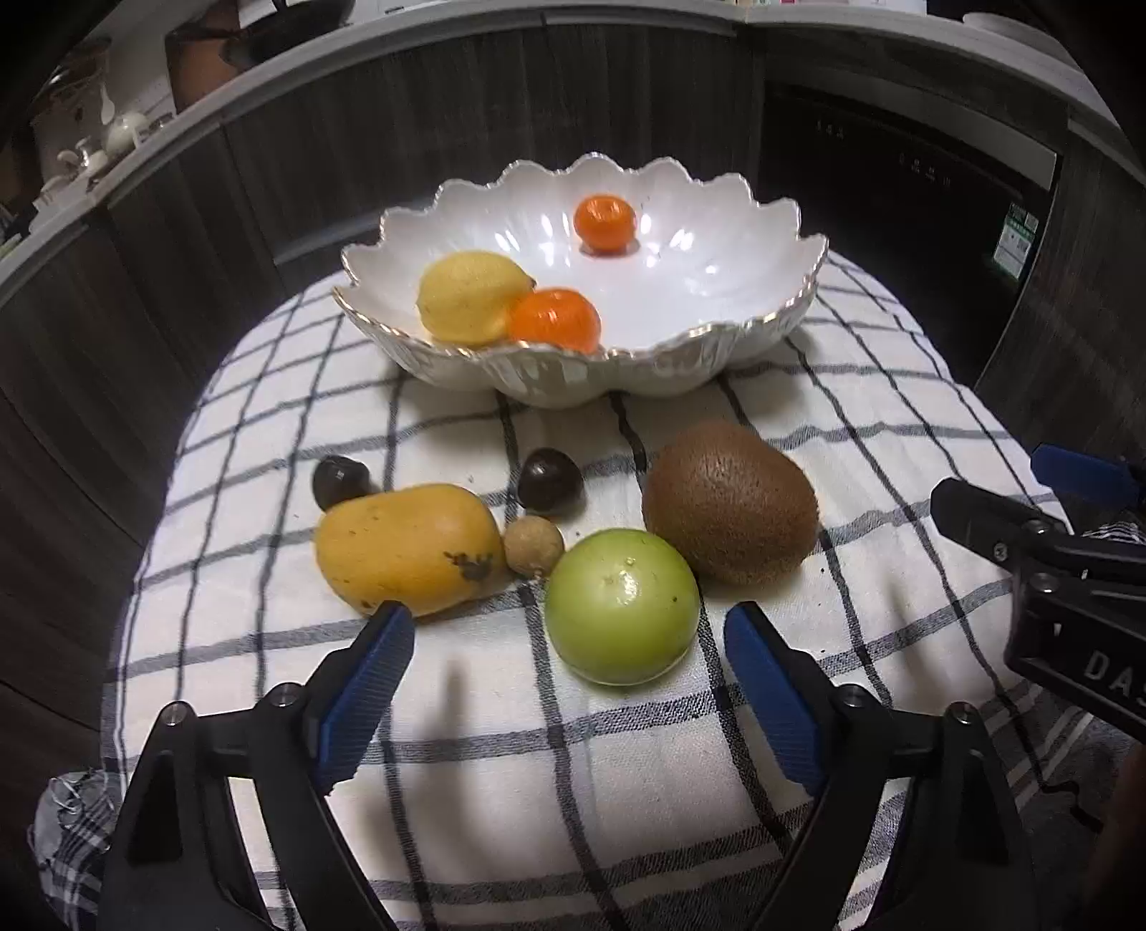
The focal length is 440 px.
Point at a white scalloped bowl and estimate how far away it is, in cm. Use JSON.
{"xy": [714, 282], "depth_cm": 26.7}
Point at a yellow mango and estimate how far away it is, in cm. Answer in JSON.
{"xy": [423, 548], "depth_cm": 13.6}
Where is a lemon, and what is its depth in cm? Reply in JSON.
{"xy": [467, 292], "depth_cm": 20.4}
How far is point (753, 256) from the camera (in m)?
0.248
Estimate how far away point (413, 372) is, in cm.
18.5
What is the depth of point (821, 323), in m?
0.253
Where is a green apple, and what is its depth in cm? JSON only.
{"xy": [622, 599], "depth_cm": 11.3}
